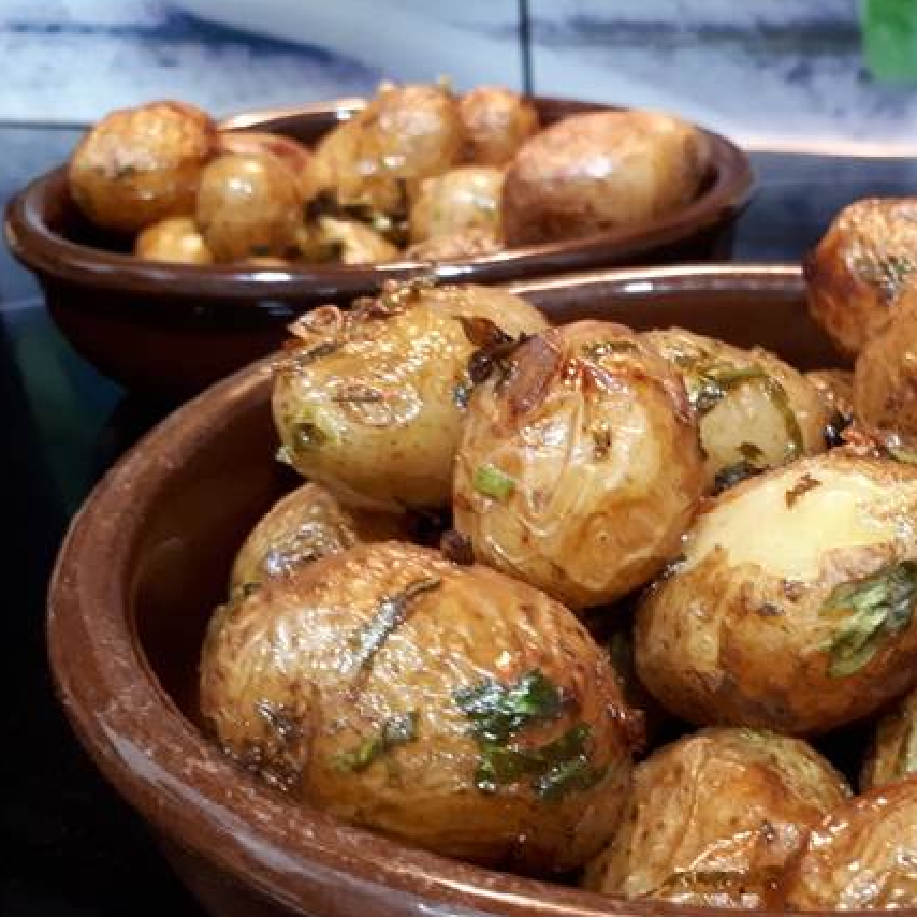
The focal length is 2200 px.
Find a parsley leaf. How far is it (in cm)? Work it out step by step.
Pixel: (870, 615)
Endpoints: (830, 673), (913, 561)
Span in pixels = sqrt((913 - 830)^2 + (673 - 561)^2) = 139 px
Physical span ≈ 1.8 cm
Depth = focal length * physical span / span in pixels = 2200 * 1.8 / 139 = 28.5 cm
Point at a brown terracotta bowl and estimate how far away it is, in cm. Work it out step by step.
Pixel: (260, 303)
Endpoints: (48, 297), (744, 207)
Span in pixels = sqrt((744 - 48)^2 + (297 - 207)^2) = 702 px
Physical span ≈ 14.2 cm
Depth = focal length * physical span / span in pixels = 2200 * 14.2 / 702 = 44.5 cm
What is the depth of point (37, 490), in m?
0.46
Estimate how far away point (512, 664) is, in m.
0.27
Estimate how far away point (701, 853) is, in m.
0.27
